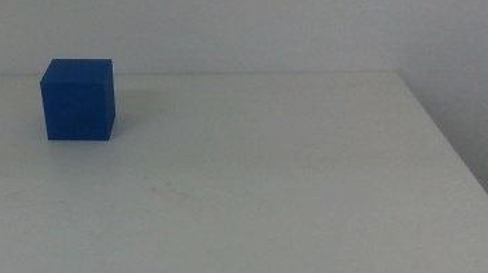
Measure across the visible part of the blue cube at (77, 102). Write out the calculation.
Actual size ≈ 6.8 cm
Opposite edges: (77, 59), (77, 140)
Size in the image = 140 - 59 = 81 px
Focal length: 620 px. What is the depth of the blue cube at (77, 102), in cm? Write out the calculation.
Depth = focal length × actual size / size in the image = 620 × 6.8 / 81 = 52.0 cm
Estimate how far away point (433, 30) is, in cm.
61.3
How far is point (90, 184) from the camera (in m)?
0.463
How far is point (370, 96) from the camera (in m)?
0.585
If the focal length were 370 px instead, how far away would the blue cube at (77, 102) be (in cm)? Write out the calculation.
Depth = focal length × actual size / size in the image = 370 × 6.8 / 81 = 31.1 cm
